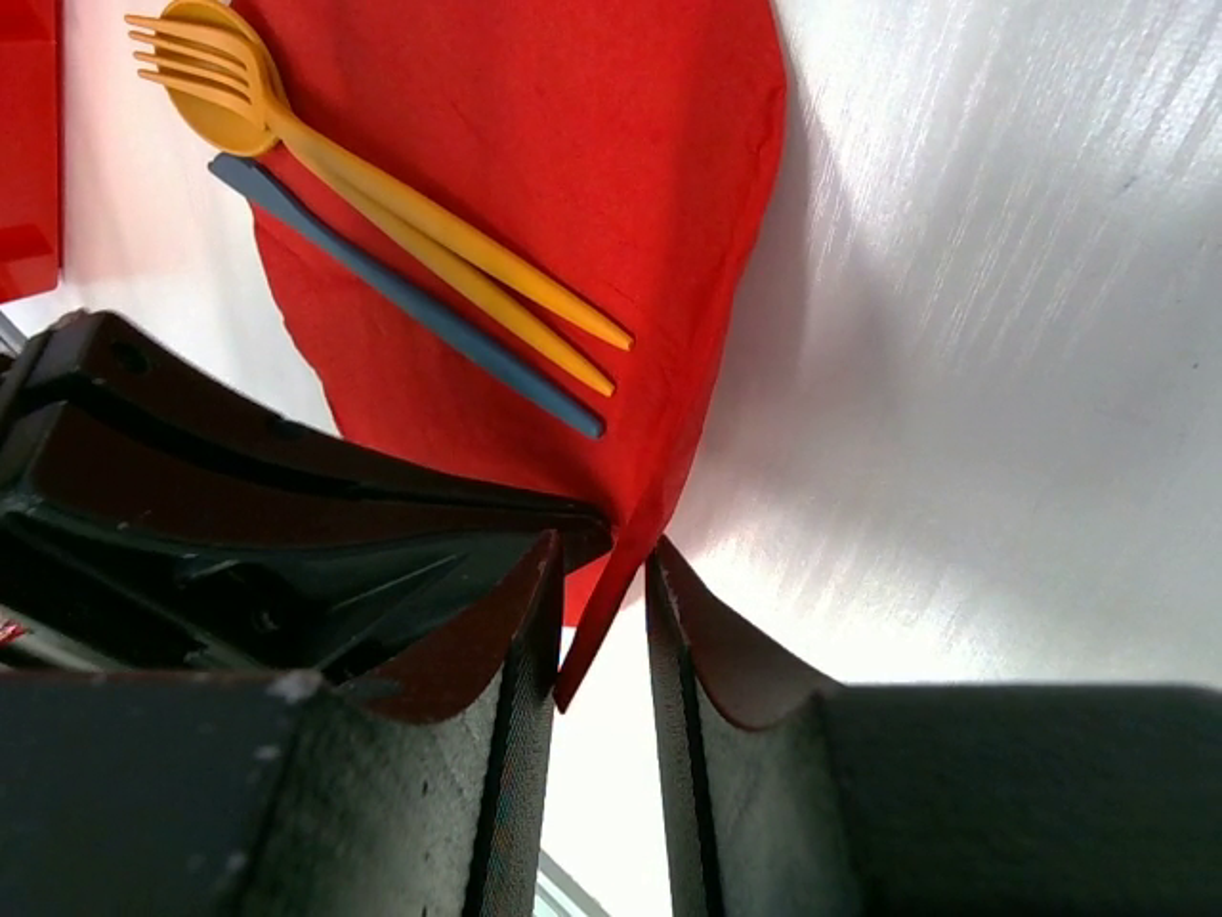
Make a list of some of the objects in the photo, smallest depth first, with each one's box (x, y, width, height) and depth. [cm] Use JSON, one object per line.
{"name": "yellow spoon", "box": [126, 0, 506, 350], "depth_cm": 21.6}
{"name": "dark blue knife", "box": [208, 153, 395, 284], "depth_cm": 24.2}

